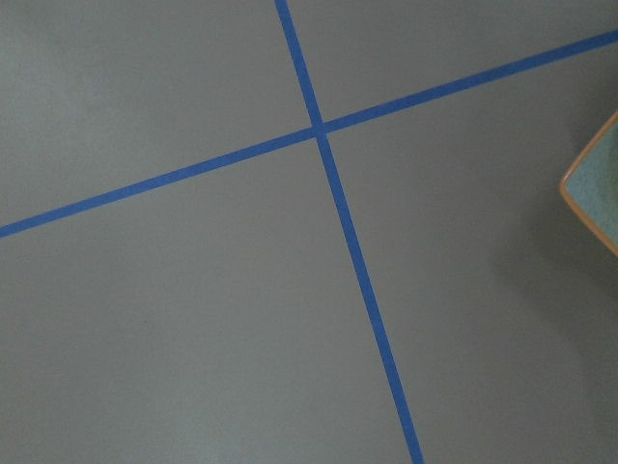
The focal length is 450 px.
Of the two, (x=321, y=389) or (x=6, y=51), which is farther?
(x=6, y=51)

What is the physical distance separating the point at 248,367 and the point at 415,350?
0.497ft

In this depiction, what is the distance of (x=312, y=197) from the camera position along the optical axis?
1.317ft

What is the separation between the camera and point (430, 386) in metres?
0.394

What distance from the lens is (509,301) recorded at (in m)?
0.384

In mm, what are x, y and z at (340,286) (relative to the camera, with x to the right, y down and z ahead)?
(28, 47, 400)

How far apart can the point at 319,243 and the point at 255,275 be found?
0.065 meters

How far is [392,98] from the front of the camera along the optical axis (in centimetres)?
39.1

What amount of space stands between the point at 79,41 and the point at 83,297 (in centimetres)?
24.3

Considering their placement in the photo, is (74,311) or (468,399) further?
(74,311)

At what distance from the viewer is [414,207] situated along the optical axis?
0.391 meters

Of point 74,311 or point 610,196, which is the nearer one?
point 610,196

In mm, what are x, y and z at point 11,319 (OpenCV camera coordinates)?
(-292, 84, 437)

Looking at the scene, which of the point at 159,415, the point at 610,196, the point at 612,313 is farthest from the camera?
the point at 159,415

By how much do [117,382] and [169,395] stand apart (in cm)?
5.3

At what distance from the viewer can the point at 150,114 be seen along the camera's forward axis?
417 millimetres

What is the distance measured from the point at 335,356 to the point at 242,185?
17.6cm

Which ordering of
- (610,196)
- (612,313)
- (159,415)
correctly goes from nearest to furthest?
(610,196) < (612,313) < (159,415)

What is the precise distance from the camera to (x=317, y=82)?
0.398 metres

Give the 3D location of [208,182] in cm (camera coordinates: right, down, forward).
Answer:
(-9.3, -4.7, 41.2)

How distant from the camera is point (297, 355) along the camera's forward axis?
406mm

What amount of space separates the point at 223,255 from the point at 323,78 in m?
0.183

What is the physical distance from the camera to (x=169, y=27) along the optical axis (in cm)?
41.2
